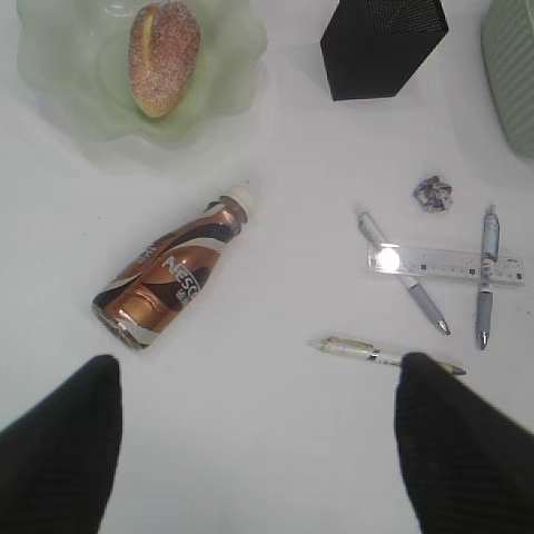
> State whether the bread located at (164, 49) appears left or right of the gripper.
left
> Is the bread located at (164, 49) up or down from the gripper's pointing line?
up
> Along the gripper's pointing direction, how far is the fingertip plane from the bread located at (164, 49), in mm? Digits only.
404
